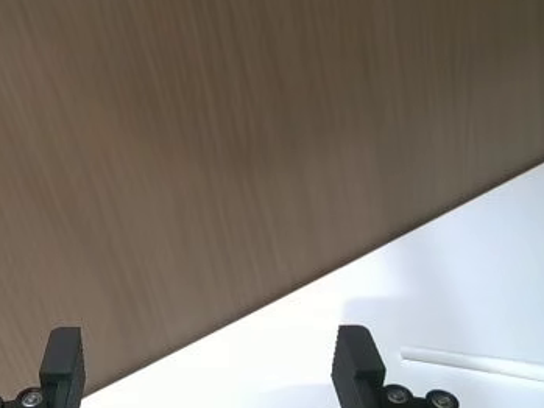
Prompt: Depth reading at the spot at pixel (49, 276) in centimetres? Answer in a sentence.
Response: The range from the camera to the spot at pixel (49, 276) is 36.6 cm.

Prompt: Pick the nearer of the spot at pixel (435, 273) and the spot at pixel (47, 293). Answer in a sentence.
Response: In the comparison between the spot at pixel (435, 273) and the spot at pixel (47, 293), the closer to the camera is the spot at pixel (47, 293).

Prompt: Report the depth value at the spot at pixel (83, 66). I need it in centimetres. Answer in a sentence.
Response: The range from the camera to the spot at pixel (83, 66) is 34.3 cm.

Prompt: How far is the spot at pixel (49, 276) away from the spot at pixel (47, 293) in centimetres? Answer in a sentence.
Response: Going straight from the spot at pixel (49, 276) to the spot at pixel (47, 293) covers 1.2 cm.

Prompt: The spot at pixel (342, 154) from the spot at pixel (200, 262), distance in centimetres? Answer in a sentence.
Response: The Euclidean distance from the spot at pixel (342, 154) to the spot at pixel (200, 262) measures 13.2 cm.

Prompt: Work out whether the spot at pixel (203, 380) or the spot at pixel (342, 154) is the more distant one. Answer in a sentence.
Response: As for the spot at pixel (203, 380) and the spot at pixel (342, 154), the farther away is the spot at pixel (342, 154).

Prompt: i need the depth for the spot at pixel (200, 262)
I need it in centimetres. Answer in a sentence.
Response: In camera coordinates, the spot at pixel (200, 262) has a depth of 42.3 cm.

Prompt: How far would I have to move to get from the spot at pixel (435, 273) to the spot at pixel (83, 66) in a straight line in centimetres? Answer in a sentence.
Response: From the spot at pixel (435, 273) to the spot at pixel (83, 66) it is 28.3 cm.

